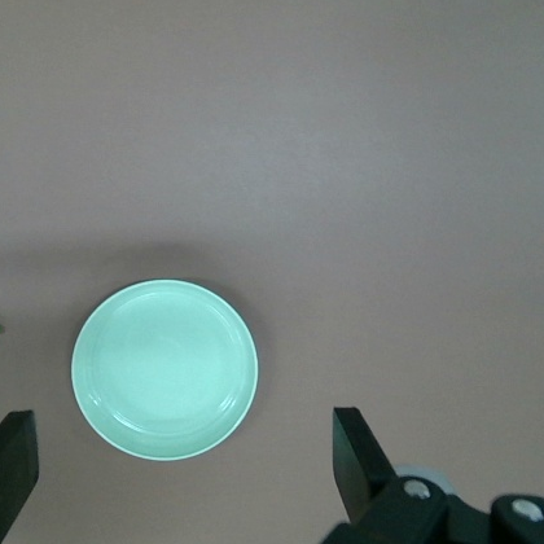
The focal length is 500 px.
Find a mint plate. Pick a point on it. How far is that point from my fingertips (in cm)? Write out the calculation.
Where the fingertips would meet: pixel (185, 417), depth: about 16.4 cm
Mint plate: pixel (165, 369), depth: about 55.4 cm
Ahead = object depth - fingertip depth = 55.4 - 16.4 = 39.0 cm
Right of the fingertips: about -4.8 cm
Down from the fingertips: about 8.9 cm
Total distance = sqrt(ahead^2 + right^2 + down^2) = sqrt(39.0^2 + (-4.8)^2 + 8.9^2) = 40.3 cm
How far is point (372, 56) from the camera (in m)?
0.544
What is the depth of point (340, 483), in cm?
13.8
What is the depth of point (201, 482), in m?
0.569
